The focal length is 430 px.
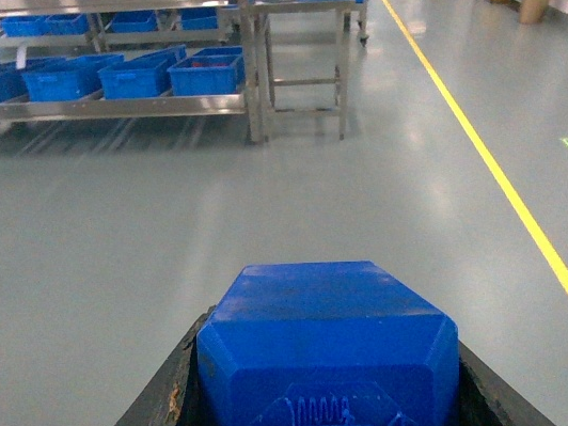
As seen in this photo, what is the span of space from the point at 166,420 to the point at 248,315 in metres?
0.022

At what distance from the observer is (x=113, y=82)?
236.3 centimetres

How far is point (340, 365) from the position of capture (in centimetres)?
6.5

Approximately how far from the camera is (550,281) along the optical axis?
5.198ft

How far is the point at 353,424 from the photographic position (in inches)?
2.50

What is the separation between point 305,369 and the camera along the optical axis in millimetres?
65

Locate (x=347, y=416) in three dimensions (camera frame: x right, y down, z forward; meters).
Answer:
(0.010, 0.031, 0.064)

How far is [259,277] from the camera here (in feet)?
0.350

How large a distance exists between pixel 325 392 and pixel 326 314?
0.014 metres

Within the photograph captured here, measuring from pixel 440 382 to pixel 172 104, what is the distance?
246.4cm

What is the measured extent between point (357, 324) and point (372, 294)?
0.016m

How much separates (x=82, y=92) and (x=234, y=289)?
2.712 meters

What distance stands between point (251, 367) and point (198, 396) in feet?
0.045

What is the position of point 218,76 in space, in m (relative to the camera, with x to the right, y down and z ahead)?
(-0.343, -0.714, 2.301)

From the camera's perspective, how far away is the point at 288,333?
0.071 metres

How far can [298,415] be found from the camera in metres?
0.065

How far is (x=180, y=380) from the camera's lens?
70 millimetres

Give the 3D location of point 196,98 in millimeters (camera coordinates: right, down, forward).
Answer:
(-464, -609, 2345)
